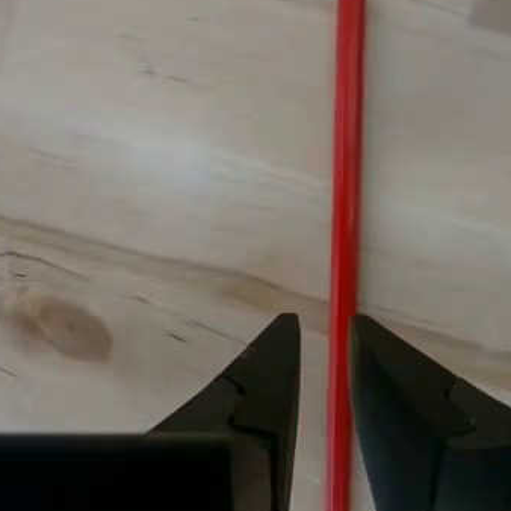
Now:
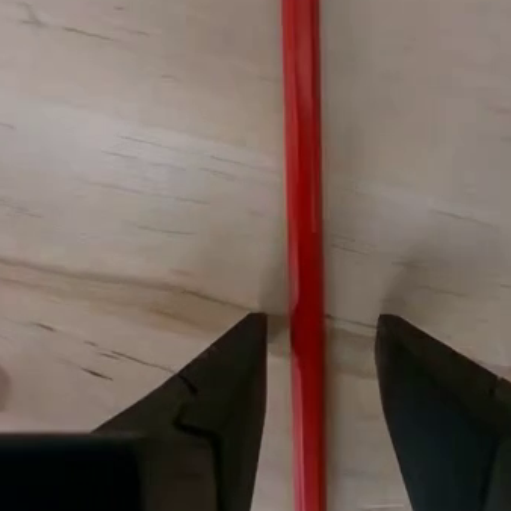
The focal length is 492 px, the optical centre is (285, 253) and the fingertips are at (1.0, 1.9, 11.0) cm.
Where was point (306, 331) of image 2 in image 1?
[342, 313]
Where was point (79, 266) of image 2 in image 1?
[170, 254]
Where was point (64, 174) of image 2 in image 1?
[163, 185]
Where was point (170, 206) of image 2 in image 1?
[242, 212]
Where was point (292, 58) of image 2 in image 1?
[342, 110]
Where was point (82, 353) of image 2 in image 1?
[167, 320]
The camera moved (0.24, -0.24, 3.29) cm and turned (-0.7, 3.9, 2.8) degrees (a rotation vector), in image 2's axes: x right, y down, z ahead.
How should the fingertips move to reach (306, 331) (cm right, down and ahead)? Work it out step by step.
Match in image 1: (342, 313)
Lens distortion: small
Corrected for the turn = (342, 313) rotated by (0.7, -3.9, -2.8) degrees = (311, 305)
Disparity in y = 305 − 331 = -26 px
Pixels from centre = 305 − 253 = 52 px
Depth = (focal length × move down − pixels from centre × move ahead) / disparity = (492 × (-0.24) − 52 × 3.29) / (-26) = (-118.08 − 171.08) / (-26) = -289.16 / (-26) = 11.1 cm
Right of the camera = (x − centre x) × depth / focal length = (306 − 285) × 11.1 / 492 = 0.5 cm
Down from the camera = (y − centre y) × depth / focal length = (331 − 253) × 11.1 / 492 = 1.8 cm
From the fingertips = (right, down, depth) − fingertips = (0.5, 1.8, 11.1) − (1.0, 1.9, 11.0) = (-0.5, -0.1, 0.1) cm
Is that point where the fingertips would close? yes
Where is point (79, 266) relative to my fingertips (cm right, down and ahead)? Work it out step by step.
Match in image 1: (170, 254)
Lens distortion: small
Corrected for the turn = (170, 254) rotated by (0.7, -3.9, -2.8) degrees = (134, 255)
Disparity in x = 134 − 79 = 55 px
Pixels from centre = 134 − 285 = -151 px
Depth = (focal length × move right − pixels from centre × move ahead) / disparity = (492 × 0.24 − (-151) × 3.29) / 55 = (118.08 − (-496.79)) / 55 = 614.87 / 55 = 11.2 cm
Right of the camera = (x − centre x) × depth / focal length = (79 − 285) × 11.2 / 492 = -4.7 cm
Down from the camera = (y − centre y) × depth / focal length = (266 − 253) × 11.2 / 492 = 0.3 cm
From the fingertips = (right, down, depth) − fingertips = (-4.7, 0.3, 11.2) − (1.0, 1.9, 11.0) = (-5.7, -1.6, 0.2) cm
Is that point where the fingertips would close? no
